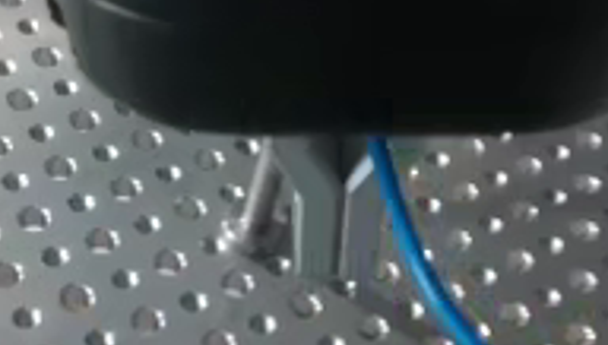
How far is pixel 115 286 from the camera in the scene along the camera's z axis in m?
0.264

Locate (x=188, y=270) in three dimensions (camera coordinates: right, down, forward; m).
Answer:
(-0.033, 0.028, 0.270)

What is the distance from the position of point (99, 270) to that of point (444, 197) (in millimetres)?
112

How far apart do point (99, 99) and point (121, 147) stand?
2.0cm

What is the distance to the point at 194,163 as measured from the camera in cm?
29.3

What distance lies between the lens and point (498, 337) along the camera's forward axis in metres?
0.279

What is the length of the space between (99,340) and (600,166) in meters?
0.179

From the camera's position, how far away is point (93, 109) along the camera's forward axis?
0.977ft

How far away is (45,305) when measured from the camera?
0.253 metres

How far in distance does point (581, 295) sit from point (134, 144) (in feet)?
0.471

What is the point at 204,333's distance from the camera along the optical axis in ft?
0.849

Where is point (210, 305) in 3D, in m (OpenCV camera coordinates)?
(-0.026, 0.037, 0.265)

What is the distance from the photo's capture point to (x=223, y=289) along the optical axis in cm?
26.9

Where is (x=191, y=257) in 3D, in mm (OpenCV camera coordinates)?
(-32, 24, 272)

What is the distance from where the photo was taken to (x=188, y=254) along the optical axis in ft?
0.896

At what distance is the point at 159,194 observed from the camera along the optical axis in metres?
0.283
